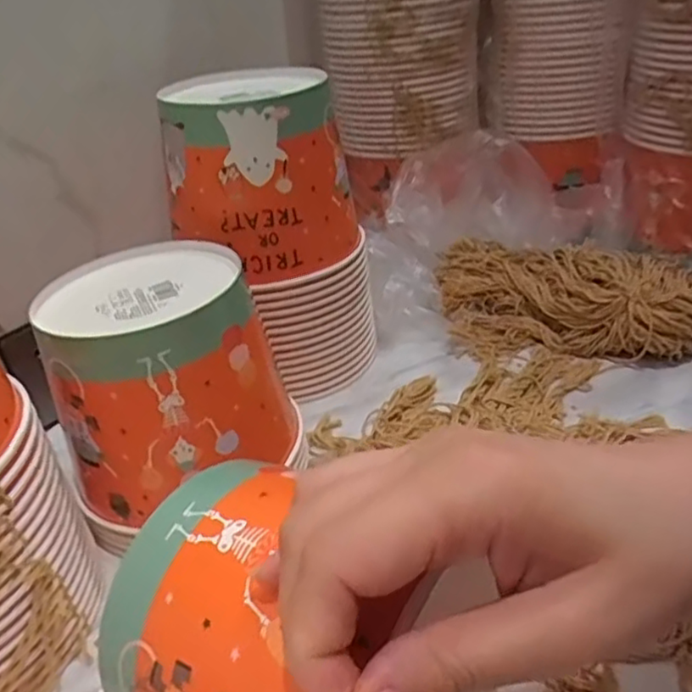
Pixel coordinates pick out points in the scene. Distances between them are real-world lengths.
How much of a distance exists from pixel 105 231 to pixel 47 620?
1.098 feet

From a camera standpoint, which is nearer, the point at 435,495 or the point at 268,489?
the point at 435,495

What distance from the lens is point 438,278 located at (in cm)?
64.1

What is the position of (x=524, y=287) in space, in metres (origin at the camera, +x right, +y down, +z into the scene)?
(0.168, -0.056, 0.613)

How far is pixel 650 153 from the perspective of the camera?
621 millimetres

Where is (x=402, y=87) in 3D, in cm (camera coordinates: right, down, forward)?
(5.7, -26.0, 65.4)

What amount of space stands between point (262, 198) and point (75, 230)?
7.08 inches

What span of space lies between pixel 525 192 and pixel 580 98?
112 millimetres

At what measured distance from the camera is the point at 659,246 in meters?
0.661

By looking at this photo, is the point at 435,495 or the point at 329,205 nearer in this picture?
the point at 435,495

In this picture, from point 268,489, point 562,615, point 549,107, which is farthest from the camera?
point 549,107

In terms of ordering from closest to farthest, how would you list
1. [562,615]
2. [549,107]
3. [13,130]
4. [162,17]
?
[562,615] < [13,130] < [162,17] < [549,107]

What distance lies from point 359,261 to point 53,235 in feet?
0.823

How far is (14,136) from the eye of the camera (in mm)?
490

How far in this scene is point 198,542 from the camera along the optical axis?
0.255m

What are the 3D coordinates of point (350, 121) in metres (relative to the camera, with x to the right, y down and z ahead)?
(0.005, -0.235, 0.680)

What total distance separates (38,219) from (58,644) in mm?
321

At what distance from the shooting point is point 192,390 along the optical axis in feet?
1.244

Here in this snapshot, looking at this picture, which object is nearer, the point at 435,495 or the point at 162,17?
the point at 435,495

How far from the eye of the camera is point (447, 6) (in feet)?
2.016

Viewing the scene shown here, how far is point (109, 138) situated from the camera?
1.793ft

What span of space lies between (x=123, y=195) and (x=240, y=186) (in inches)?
6.22

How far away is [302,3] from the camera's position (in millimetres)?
682
